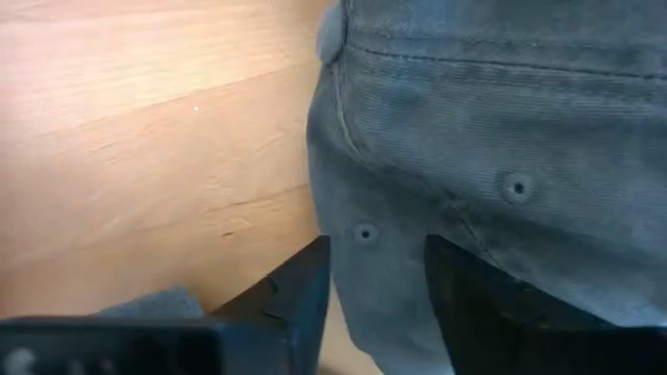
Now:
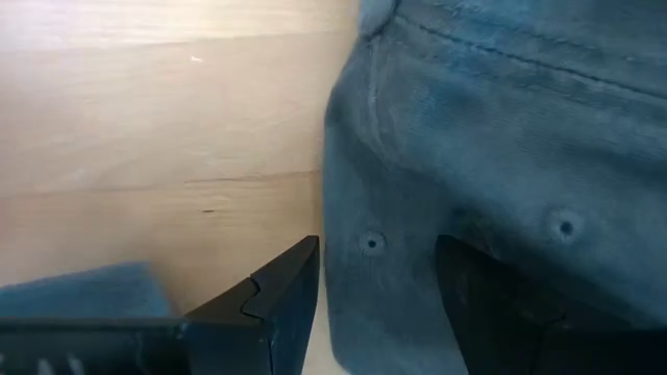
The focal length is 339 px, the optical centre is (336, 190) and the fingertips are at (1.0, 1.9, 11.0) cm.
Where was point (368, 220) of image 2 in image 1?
[358, 214]
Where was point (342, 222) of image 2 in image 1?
[334, 220]
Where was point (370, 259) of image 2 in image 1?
[368, 248]
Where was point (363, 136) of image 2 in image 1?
[340, 146]
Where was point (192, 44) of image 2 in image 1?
[191, 97]
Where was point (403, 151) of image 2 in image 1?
[374, 151]
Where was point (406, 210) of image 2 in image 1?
[392, 197]
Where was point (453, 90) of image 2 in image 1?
[402, 94]
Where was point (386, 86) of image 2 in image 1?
[349, 101]
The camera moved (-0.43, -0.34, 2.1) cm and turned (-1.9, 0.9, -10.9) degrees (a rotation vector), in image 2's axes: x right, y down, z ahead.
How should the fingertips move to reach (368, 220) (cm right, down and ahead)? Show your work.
Match in image 1: (358, 214)
Lens distortion: small, but the shift is too small to rely on once the turn is undone
Depth ~ 11.2 cm
Right of the camera = (x - centre x) * depth / focal length = (368 - 336) * 11.2 / 339 = 1.1 cm
Down from the camera = (y - centre y) * depth / focal length = (220 - 190) * 11.2 / 339 = 1.0 cm
Offset = (right, down, depth) - fingertips = (1.1, 1.0, 11.2) - (1.0, 1.9, 11.0) = (0.1, -0.9, 0.2) cm
Between the fingers? maybe
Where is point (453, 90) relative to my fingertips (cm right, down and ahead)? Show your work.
Match in image 1: (402, 94)
Lens distortion: small
Corrected for the turn = (402, 94) rotated by (1.9, -0.9, 10.9) degrees = (415, 96)
Parallax in x = 415 - 453 = -38 px
Pixels from centre = 415 - 336 = 79 px
Depth = (focal length * move right - pixels from centre * move ahead) / parallax = (339 * (-0.43) - 79 * 2.1) / (-38) = (-145.77 - 165.9) / (-38) = -311.67 / (-38) = 8.2 cm
Right of the camera = (x - centre x) * depth / focal length = (453 - 336) * 8.2 / 339 = 2.8 cm
Down from the camera = (y - centre y) * depth / focal length = (90 - 190) * 8.2 / 339 = -2.4 cm
Offset = (right, down, depth) - fingertips = (2.8, -2.4, 8.2) - (1.0, 1.9, 11.0) = (1.8, -4.3, -2.8) cm
Between the fingers? no
